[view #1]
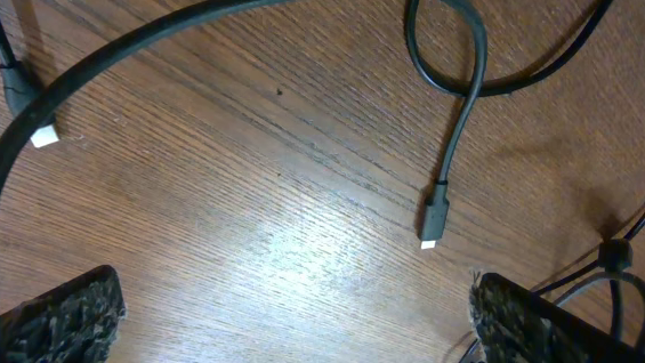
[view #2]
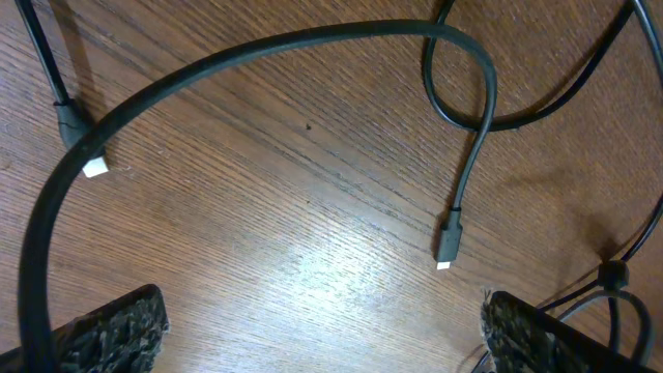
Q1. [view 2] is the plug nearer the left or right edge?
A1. Right

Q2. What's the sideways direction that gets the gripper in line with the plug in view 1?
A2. Right

